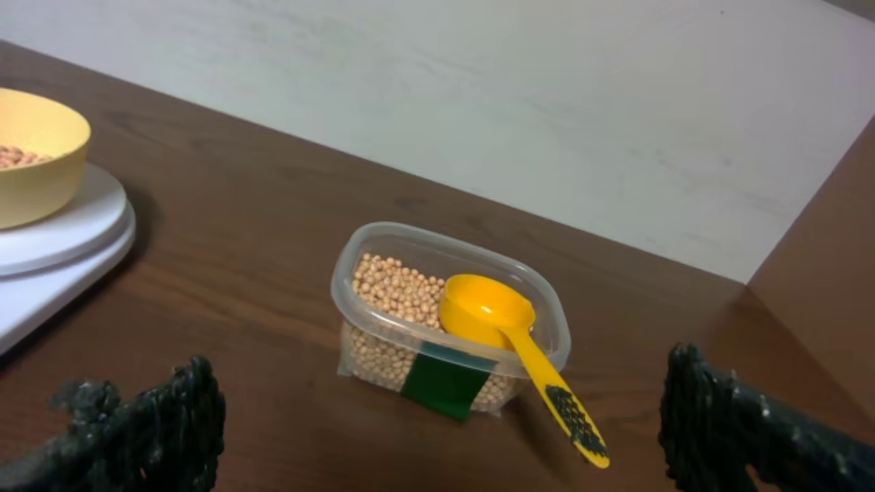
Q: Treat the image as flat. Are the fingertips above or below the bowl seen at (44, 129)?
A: Below
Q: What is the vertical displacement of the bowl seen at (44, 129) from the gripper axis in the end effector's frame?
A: 1.8 cm up
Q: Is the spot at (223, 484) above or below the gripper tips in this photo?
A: Below
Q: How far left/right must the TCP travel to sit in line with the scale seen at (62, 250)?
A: 22.2 cm to the left
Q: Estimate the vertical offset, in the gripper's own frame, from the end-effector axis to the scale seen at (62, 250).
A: 4.1 cm down
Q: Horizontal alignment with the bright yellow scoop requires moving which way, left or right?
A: Right
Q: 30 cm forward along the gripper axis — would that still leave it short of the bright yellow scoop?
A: No
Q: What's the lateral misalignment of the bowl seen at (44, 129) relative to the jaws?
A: 26.7 cm to the left
